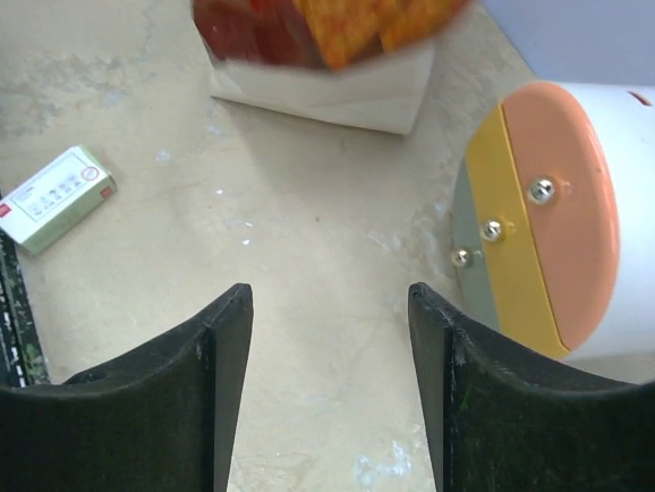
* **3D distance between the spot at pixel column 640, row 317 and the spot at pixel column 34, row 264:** 22.0in
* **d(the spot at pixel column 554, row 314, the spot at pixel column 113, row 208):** 18.2in
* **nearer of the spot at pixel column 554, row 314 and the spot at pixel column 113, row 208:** the spot at pixel column 554, row 314
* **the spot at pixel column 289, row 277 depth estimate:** 19.6in
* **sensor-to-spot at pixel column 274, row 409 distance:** 17.6in
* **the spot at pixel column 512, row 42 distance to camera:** 25.8in
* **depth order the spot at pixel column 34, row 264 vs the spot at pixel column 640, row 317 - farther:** the spot at pixel column 34, row 264
